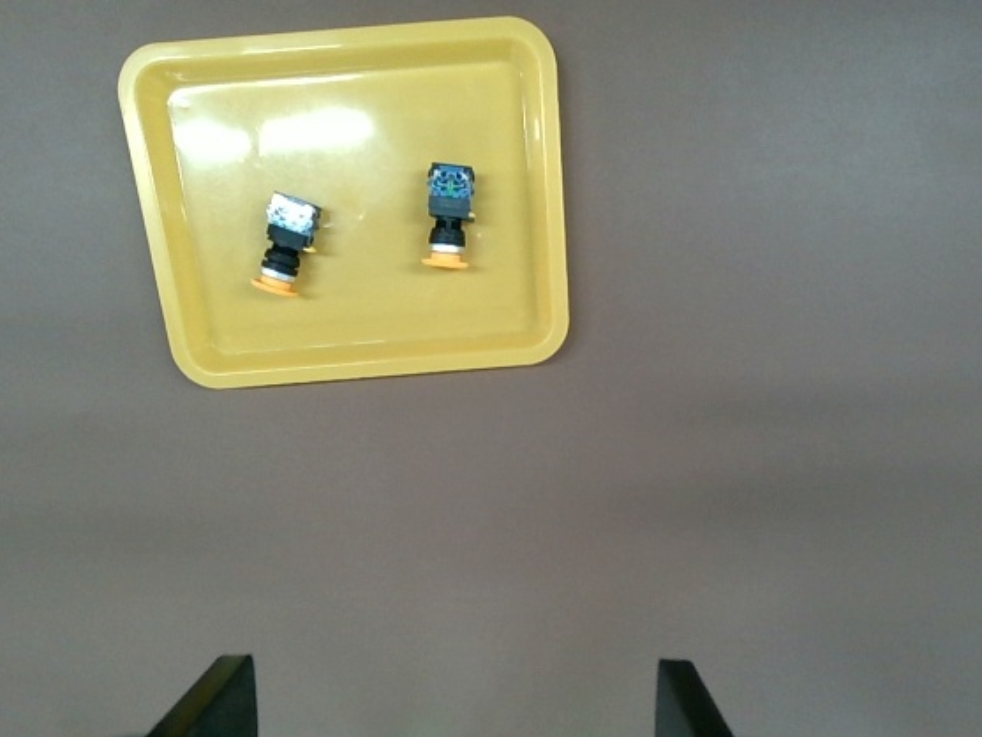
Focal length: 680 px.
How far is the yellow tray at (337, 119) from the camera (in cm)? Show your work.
True size ≈ 33.4 cm
Opposite edges: (145, 219), (562, 187)
Apparent size = √((562 − 145)² + (219 − 187)²) = 418 px
Depth = focal length × true size / apparent size = 680 × 33.4 / 418 = 54.3 cm
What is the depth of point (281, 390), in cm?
60.8
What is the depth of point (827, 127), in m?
0.557
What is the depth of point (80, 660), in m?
0.678
